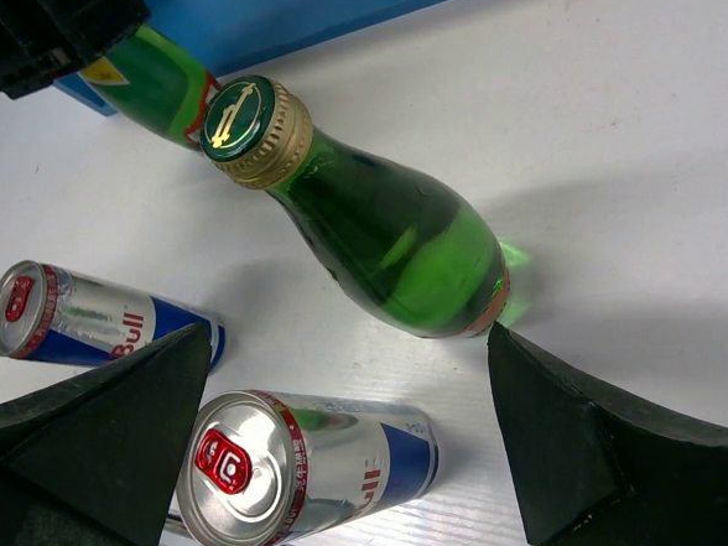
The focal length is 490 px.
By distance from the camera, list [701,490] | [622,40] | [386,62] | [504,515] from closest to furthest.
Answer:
[701,490], [504,515], [622,40], [386,62]

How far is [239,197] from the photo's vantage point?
38.8cm

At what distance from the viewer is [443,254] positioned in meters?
0.183

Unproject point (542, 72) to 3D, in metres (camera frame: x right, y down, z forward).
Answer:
(0.107, -0.120, 0.291)

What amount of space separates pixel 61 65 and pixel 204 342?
0.774 feet

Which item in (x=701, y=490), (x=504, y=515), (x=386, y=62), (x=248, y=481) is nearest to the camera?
(x=701, y=490)

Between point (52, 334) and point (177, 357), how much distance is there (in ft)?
0.547

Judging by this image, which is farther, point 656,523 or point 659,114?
point 659,114

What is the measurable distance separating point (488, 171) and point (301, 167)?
18.7 cm

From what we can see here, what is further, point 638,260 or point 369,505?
point 638,260

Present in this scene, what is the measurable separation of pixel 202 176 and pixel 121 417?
350 millimetres

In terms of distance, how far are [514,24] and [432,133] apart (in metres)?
0.085

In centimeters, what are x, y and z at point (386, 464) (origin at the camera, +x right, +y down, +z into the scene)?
(1.0, 8.1, 20.3)

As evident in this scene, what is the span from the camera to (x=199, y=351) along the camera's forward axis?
14.1 centimetres

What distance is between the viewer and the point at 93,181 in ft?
1.640

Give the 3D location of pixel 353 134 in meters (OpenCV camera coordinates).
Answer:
(-0.008, -0.099, 0.349)

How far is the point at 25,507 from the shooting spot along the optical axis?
0.070m

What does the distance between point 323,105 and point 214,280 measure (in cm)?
15.8

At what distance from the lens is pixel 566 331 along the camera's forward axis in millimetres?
246

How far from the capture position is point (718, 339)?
0.705ft

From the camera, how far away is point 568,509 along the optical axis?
0.089 metres

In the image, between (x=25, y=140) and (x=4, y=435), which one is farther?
(x=25, y=140)

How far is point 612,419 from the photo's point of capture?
78 mm
